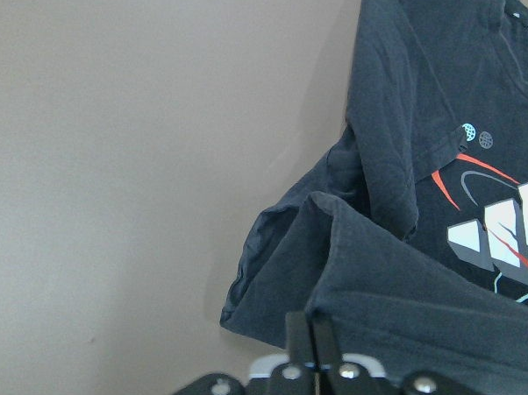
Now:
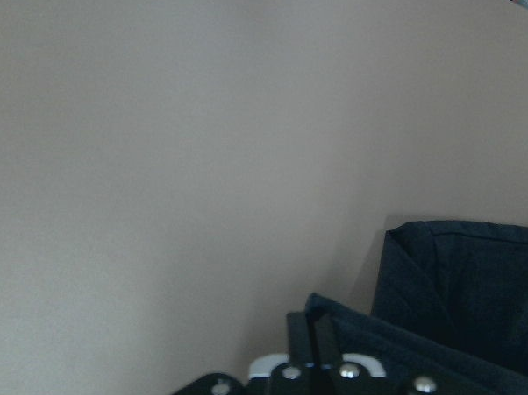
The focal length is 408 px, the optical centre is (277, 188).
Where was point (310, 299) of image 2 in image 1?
on the gripper
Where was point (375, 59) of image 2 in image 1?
out of view
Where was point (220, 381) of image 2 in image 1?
on the gripper
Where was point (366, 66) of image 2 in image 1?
out of view
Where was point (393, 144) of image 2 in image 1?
out of view
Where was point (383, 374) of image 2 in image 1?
on the gripper
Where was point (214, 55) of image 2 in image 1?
out of view
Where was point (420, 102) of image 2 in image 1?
out of view
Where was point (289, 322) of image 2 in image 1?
on the gripper
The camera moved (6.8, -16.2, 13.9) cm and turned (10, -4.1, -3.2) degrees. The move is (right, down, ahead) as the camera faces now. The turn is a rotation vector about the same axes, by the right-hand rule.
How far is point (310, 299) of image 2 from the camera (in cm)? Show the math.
Match in image 1: it moves with the camera, so can't triangulate
Estimated depth: about 16.9 cm
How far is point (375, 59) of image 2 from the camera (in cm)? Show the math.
Match in image 1: out of view, so can't triangulate
Estimated depth: about 34.4 cm
